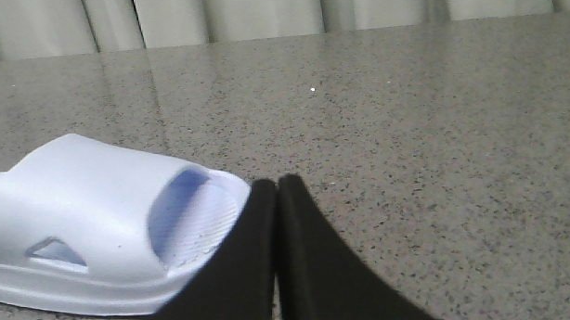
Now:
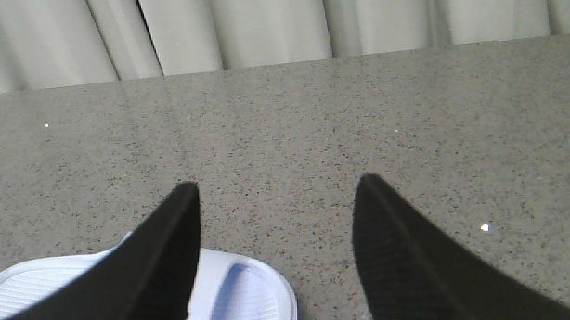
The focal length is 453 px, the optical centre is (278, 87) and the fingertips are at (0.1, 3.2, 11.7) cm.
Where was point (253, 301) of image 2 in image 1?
[211, 210]
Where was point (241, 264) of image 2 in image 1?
[201, 175]
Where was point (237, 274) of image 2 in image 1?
[196, 187]
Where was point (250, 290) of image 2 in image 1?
[209, 201]
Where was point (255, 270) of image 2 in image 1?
[217, 181]
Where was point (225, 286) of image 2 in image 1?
[174, 188]
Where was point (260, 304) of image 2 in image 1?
[219, 211]
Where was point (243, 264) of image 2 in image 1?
[203, 175]
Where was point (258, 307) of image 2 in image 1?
[216, 214]
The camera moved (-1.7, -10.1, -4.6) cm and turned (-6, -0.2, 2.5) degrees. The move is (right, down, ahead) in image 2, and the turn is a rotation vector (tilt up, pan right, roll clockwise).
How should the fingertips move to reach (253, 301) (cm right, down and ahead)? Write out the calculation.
Match in image 1: (211, 210)
Lens distortion: small
With the camera's turn undone = (211, 210) rotated by (6, 0.2, -2.5) degrees = (218, 163)
Parallax in y = 163 - 301 = -138 px
Pixels from centre = 163 - 87 = 76 px
Depth = (focal length * move down - pixels from centre * move ahead) / parallax = (453 * (-10.1) - 76 * (-4.6)) / (-138) = (-4575.3 - (-349.6)) / (-138) = -4225.7 / (-138) = 30.6 cm
Right of the camera = (x - centre x) * depth / focal length = (253 - 278) * 30.6 / 453 = -1.7 cm
Down from the camera = (y - centre y) * depth / focal length = (301 - 87) * 30.6 / 453 = 14.5 cm
From the fingertips = (right, down, depth) - fingertips = (-1.7, 14.5, 30.6) - (0.1, 3.2, 11.7) = (-1.8, 11.3, 18.9) cm
Between the fingers? no
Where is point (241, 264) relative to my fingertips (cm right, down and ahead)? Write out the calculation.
Match in image 1: (201, 175)
Lens distortion: small
With the camera's turn undone = (201, 175) rotated by (6, 0.2, -2.5) degrees = (207, 130)
Parallax in y = 130 - 264 = -134 px
Pixels from centre = 130 - 87 = 43 px
Depth = (focal length * move down - pixels from centre * move ahead) / parallax = (453 * (-10.1) - 43 * (-4.6)) / (-134) = (-4575.3 - (-197.8)) / (-134) = -4377.5 / (-134) = 32.7 cm
Right of the camera = (x - centre x) * depth / focal length = (241 - 278) * 32.7 / 453 = -2.7 cm
Down from the camera = (y - centre y) * depth / focal length = (264 - 87) * 32.7 / 453 = 12.8 cm
From the fingertips = (right, down, depth) - fingertips = (-2.7, 12.8, 32.7) - (0.1, 3.2, 11.7) = (-2.8, 9.6, 21.0) cm
Between the fingers? no
